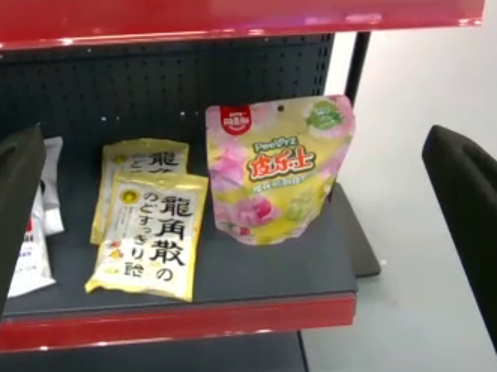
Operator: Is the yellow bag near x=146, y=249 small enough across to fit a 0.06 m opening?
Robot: no
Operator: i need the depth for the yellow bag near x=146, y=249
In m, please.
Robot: 0.627 m
